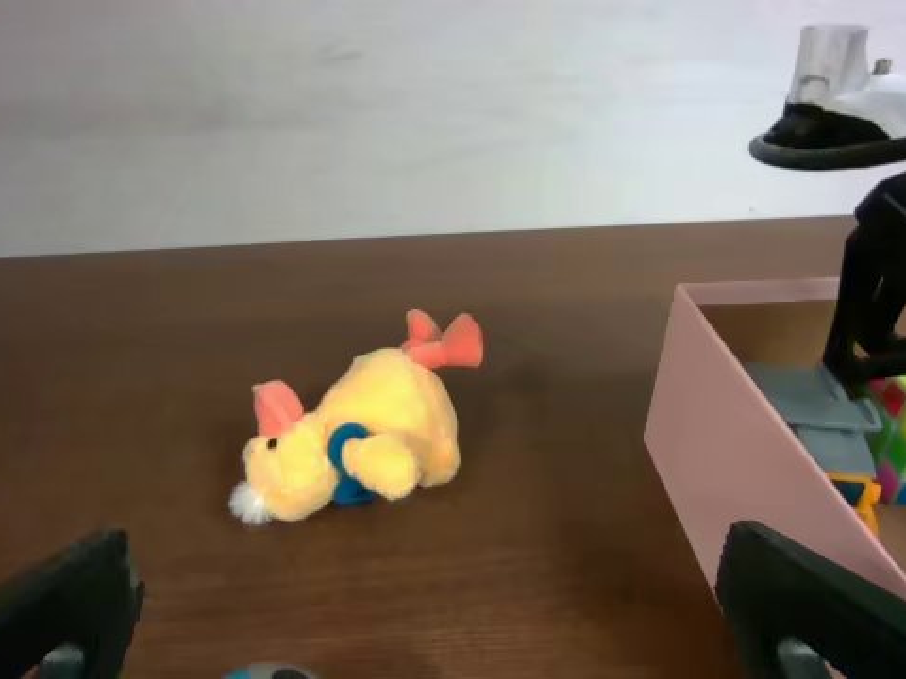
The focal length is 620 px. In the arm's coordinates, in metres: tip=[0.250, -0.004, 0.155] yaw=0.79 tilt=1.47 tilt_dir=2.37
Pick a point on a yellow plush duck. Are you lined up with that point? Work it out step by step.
Yellow plush duck: at (346, 453)
Spot straight below the gripper: below the image
Gap right in the image: about -0.045 m
Gap up in the image: about 0.159 m
Image right, in the arm's axes = (cos(yaw), sin(yaw)) = (cos(0.79), sin(0.79)) = (0.704, 0.710)
Image up, in the arm's axes = (-sin(yaw), cos(yaw)) = (-0.710, 0.704)
Move = gap right * image right + gap up * image up = -0.045 * (0.704, 0.710) + 0.159 * (-0.710, 0.704) = (-0.145, 0.080) m
Target = tip + move = (0.250, -0.004) + (-0.145, 0.080) = (0.105, 0.076) m
Distance to move = sqrt((-0.145)^2 + 0.080^2) = 0.166 m
Lined up (within 0.02 m)? 0.166 >= 0.02, so no
